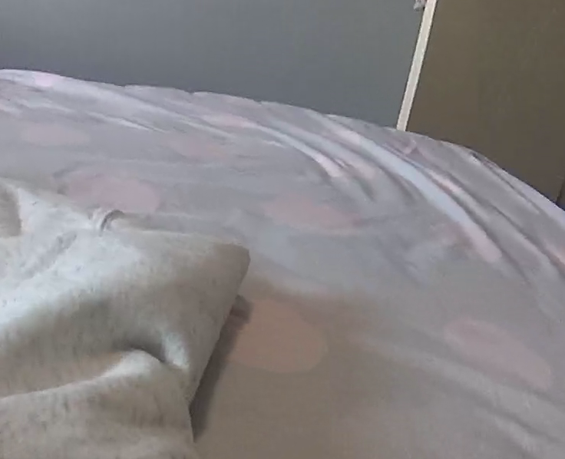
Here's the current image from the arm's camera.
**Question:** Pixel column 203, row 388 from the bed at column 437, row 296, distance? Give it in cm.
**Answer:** 19.6

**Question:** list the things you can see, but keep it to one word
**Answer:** bedding

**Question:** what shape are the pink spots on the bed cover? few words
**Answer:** round to oval

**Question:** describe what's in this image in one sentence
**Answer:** A pale, speckled piece of folded fabric lies on a bed with a rumpled, spotted cover, with a grey wall and a brown panel behind it.

